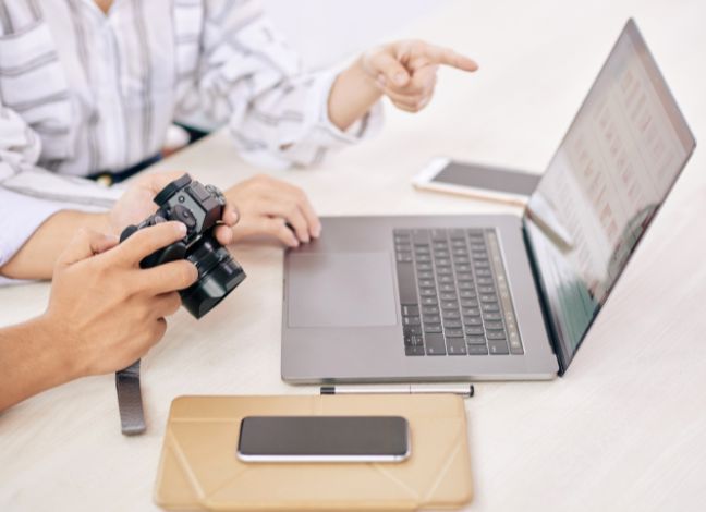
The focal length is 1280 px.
Operator: The stylus pen located at x=402, y=389 — how wide is it in reality (centimetres)?
Robot: 0.8 centimeters
Operator: How far is the smartphone located at x=323, y=438 from where the picture was taken?
Options: 291.5 centimeters | 104.2 centimeters | 487.6 centimeters | 174.2 centimeters
Robot: 104.2 centimeters
Operator: Longest visible extent of the beige leather case?
Options: 24.5 centimeters | 44.0 centimeters
Robot: 24.5 centimeters
